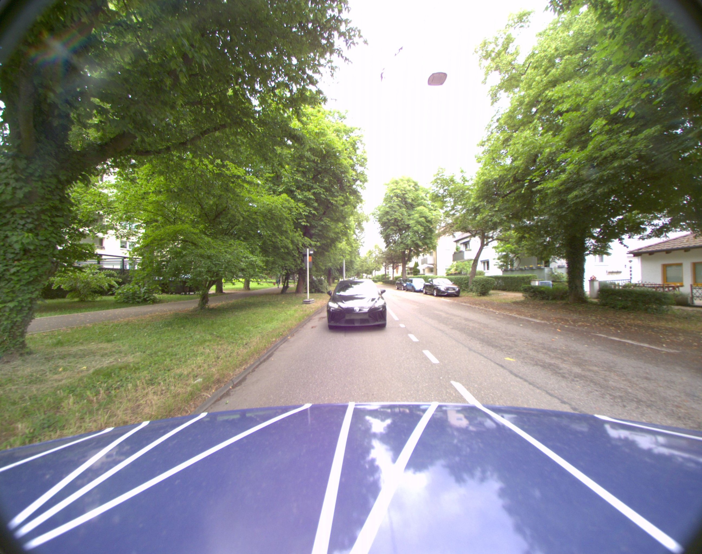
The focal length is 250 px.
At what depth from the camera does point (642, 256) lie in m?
14.2

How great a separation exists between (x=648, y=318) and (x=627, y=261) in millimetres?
15599

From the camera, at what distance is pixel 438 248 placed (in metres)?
43.4

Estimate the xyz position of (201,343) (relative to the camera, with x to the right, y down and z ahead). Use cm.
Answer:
(-338, 142, 551)

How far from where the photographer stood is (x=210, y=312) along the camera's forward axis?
10.3 metres

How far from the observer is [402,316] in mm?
10130

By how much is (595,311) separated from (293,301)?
14103 mm

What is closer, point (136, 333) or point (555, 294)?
point (136, 333)

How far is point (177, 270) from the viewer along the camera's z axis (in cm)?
632

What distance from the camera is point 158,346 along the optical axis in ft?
17.1

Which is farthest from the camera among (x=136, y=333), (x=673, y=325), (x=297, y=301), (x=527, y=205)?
(x=297, y=301)

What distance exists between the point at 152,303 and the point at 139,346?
33.6ft

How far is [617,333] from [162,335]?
1220cm

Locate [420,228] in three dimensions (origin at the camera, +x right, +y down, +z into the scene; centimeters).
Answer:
(875, -651, 3170)

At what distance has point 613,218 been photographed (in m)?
9.47

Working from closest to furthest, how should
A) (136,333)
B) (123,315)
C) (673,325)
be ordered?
(136,333) < (673,325) < (123,315)

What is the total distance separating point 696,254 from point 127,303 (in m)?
28.4

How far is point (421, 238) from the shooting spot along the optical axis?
108ft

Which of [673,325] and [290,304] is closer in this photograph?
[673,325]

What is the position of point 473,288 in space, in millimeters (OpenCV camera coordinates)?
(9171, 690, 18690)

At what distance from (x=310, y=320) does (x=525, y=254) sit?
42.2 ft

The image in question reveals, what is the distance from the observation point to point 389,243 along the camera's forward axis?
40.5 m

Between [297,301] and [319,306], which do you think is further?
[297,301]
